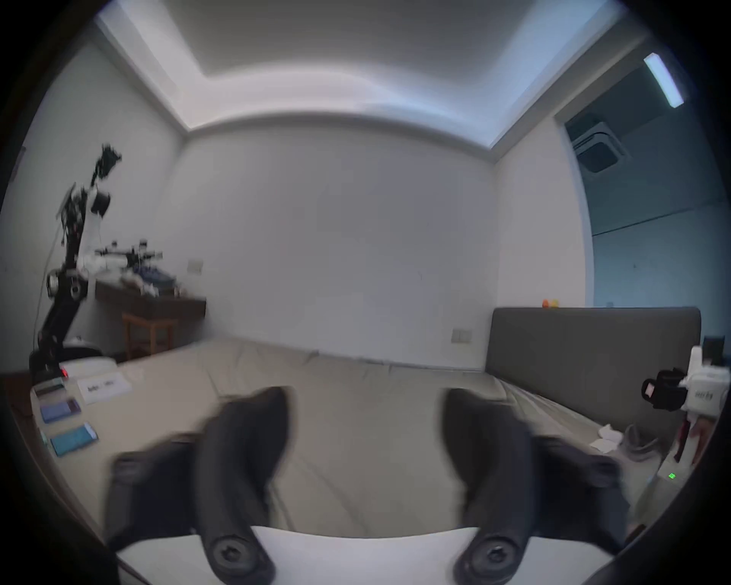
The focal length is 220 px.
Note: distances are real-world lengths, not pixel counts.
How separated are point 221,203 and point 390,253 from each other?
148.0 centimetres

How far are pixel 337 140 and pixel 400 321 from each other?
1577 millimetres

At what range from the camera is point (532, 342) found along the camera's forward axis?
102.0cm

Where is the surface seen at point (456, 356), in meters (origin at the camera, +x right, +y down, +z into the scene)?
(0.694, 0.484, 1.531)

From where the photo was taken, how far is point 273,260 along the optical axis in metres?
1.486

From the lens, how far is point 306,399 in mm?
785

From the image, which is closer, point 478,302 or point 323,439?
point 323,439

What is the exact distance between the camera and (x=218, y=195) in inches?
57.87

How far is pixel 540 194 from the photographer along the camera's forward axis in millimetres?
1076

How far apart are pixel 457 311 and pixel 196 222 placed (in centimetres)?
230.2

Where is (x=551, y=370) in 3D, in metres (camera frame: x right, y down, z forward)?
(0.976, 0.406, 0.822)

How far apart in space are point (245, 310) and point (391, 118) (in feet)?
6.457

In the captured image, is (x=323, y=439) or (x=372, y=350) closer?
(x=323, y=439)

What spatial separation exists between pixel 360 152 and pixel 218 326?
180.8 cm

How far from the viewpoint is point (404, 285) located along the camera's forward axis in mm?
1534

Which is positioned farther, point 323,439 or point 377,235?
point 377,235

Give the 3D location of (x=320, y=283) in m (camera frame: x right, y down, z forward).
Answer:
(-0.319, -0.071, 1.500)

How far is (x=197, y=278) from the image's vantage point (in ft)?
4.737

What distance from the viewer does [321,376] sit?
1.073 m

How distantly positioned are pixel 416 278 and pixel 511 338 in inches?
31.32

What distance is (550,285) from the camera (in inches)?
39.09
